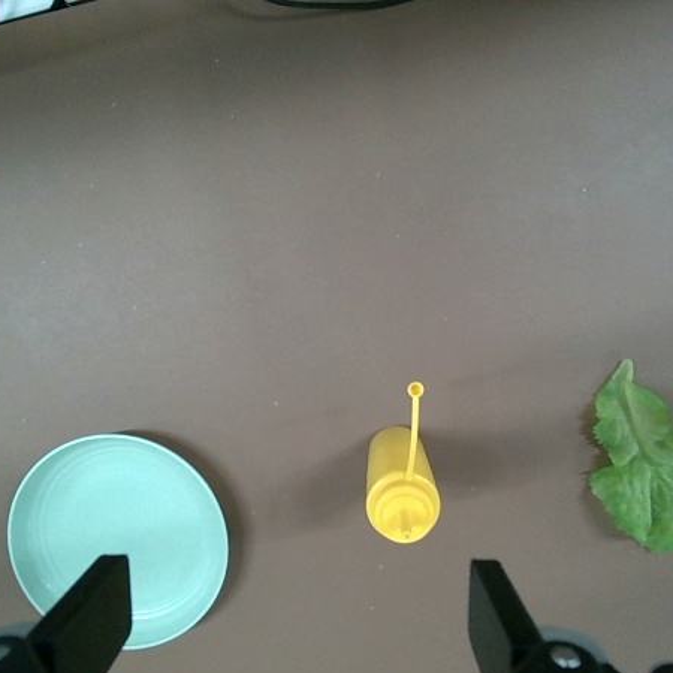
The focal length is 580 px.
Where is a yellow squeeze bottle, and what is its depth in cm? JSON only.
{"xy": [401, 485], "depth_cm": 36.8}
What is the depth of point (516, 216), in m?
0.487
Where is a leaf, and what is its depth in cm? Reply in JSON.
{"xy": [670, 482], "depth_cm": 49.5}
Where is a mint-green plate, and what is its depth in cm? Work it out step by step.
Location: (108, 492)
Edge pixels: (17, 494), (223, 579)
Span in pixels = sqrt((223 - 17)^2 + (579 - 494)^2) = 223 px
Actual span ≈ 19.8 cm
Depth = focal length * actual span / span in pixels = 580 * 19.8 / 223 = 51.5 cm
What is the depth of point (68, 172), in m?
0.501
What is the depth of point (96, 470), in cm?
52.1
